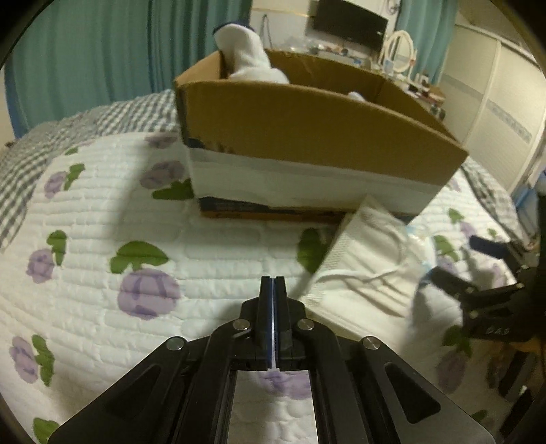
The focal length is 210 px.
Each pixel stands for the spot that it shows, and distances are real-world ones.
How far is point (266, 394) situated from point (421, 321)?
13.7cm

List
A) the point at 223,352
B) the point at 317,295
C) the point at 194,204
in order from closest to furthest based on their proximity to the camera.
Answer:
the point at 223,352
the point at 317,295
the point at 194,204

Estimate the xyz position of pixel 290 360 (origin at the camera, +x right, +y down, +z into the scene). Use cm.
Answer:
(0.7, 4.6, 6.5)

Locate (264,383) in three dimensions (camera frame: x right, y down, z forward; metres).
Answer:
(-0.004, 0.094, 0.105)

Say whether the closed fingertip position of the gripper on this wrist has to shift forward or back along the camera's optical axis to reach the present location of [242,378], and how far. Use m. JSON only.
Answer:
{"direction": "back", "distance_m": 0.026}

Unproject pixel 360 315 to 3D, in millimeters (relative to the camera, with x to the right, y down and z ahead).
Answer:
(61, 57, 125)

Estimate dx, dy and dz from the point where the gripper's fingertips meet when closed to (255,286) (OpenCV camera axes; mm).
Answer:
(-10, 4, 12)

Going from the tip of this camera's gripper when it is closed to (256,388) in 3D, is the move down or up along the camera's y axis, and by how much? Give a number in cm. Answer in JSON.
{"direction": "down", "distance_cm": 6.1}

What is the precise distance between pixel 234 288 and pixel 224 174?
0.077m

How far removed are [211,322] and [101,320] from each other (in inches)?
3.44

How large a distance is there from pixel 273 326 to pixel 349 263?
0.255 ft

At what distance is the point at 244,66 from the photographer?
150 mm

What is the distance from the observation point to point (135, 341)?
107 mm

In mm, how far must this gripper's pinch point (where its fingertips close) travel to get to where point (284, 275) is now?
21

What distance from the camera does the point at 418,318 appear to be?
0.440 feet

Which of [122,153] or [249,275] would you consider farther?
[122,153]

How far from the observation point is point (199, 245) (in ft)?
0.500

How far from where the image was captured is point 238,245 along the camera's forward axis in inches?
6.19

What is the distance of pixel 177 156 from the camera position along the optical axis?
0.680 feet

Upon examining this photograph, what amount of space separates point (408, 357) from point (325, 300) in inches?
3.57

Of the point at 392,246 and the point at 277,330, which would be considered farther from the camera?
the point at 392,246

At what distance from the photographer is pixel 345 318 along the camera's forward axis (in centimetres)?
12.1

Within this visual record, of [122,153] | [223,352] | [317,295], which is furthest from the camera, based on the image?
[122,153]

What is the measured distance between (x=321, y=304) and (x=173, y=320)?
0.317 ft

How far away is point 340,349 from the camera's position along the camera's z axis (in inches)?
2.46

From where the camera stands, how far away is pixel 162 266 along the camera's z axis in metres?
0.138
